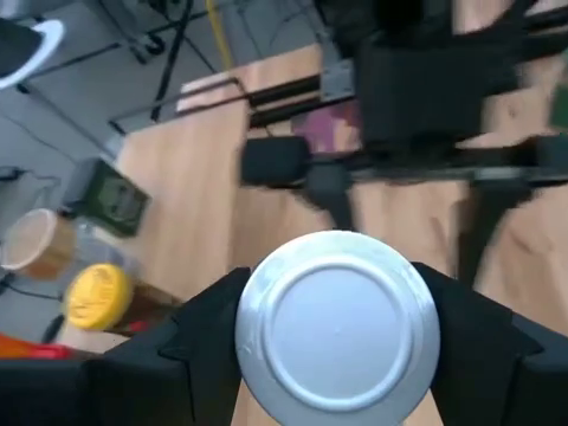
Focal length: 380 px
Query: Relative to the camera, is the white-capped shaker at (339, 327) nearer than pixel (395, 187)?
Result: Yes
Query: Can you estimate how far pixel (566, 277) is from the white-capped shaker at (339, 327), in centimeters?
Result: 41.8 centimeters
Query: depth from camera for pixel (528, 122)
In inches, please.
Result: 19.2 inches
